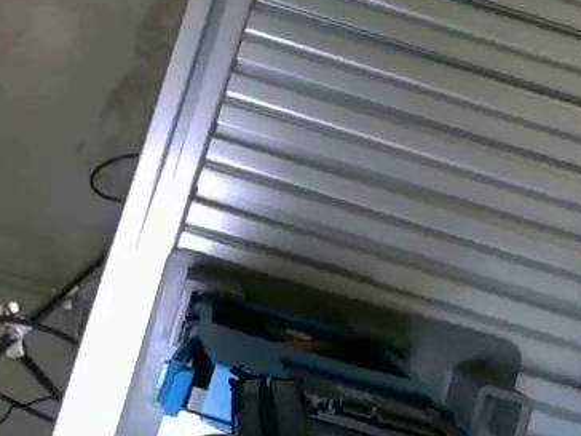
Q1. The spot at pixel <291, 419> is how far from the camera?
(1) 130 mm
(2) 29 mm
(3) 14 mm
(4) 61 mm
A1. 1

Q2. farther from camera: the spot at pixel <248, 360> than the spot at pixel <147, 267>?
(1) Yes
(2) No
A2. 2

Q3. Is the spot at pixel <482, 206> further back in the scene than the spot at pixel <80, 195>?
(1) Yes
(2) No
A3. 2

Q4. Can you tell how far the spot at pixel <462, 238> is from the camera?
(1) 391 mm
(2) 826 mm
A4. 1

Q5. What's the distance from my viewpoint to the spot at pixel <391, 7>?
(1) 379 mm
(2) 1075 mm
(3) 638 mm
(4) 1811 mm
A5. 1

